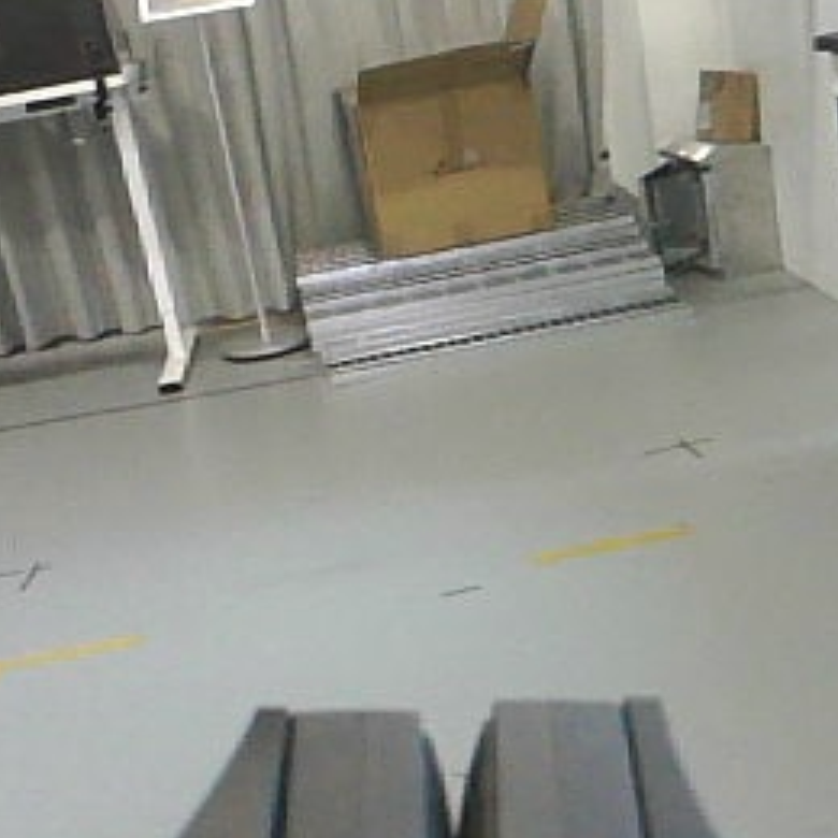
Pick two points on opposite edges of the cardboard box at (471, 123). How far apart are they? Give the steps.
Real span ≈ 49.3 cm
Edge pixels: (359, 125), (539, 123)
Span in pixels = sqrt((539 - 359)^2 + (125 - 123)^2) = 180 px
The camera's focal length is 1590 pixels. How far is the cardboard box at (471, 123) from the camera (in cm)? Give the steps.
Distance = focal length * real span / span in pixels = 1590 * 49.3 / 180 = 435.5 cm
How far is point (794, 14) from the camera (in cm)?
396.3
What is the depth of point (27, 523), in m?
3.362
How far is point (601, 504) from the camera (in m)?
2.909
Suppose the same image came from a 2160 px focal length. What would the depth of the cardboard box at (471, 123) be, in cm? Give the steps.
Distance = focal length * real span / span in pixels = 2160 * 49.3 / 180 = 591.6 cm
